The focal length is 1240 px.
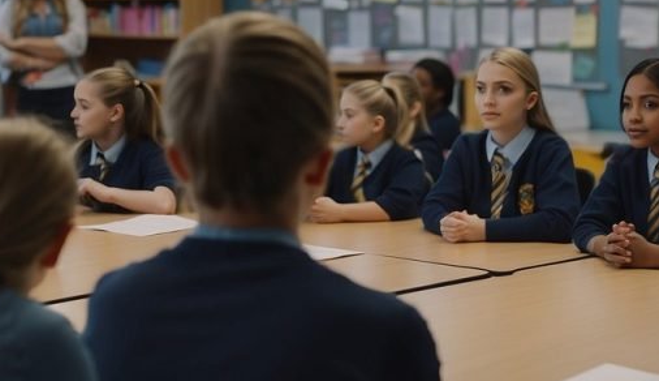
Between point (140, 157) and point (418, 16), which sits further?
point (418, 16)

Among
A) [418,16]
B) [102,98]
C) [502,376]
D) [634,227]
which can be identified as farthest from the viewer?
[418,16]

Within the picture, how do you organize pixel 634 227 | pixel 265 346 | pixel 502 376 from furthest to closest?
pixel 634 227
pixel 502 376
pixel 265 346

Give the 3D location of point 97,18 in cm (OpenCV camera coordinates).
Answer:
(-165, -121, 863)

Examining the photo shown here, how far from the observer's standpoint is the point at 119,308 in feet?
4.46

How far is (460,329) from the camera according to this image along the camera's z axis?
2.23 meters

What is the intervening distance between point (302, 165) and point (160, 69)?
23.7 ft

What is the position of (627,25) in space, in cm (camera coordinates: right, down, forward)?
(161, -90, 684)

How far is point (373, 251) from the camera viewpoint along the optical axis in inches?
127

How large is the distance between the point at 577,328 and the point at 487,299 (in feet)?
0.97

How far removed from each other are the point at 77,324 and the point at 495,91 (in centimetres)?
164

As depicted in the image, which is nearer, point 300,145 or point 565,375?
point 300,145

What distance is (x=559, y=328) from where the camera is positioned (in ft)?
7.41

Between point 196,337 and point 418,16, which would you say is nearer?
point 196,337

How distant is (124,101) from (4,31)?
3436 mm

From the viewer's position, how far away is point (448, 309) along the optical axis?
2.42 meters

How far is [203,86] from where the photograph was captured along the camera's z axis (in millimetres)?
1305

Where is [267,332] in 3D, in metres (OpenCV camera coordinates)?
(-0.06, 0.15, 1.29)

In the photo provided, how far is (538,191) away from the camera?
11.6ft

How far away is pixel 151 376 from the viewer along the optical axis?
134cm

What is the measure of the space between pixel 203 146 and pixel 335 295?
210mm

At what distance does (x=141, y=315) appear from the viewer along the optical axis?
1.34 meters

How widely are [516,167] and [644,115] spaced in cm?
55
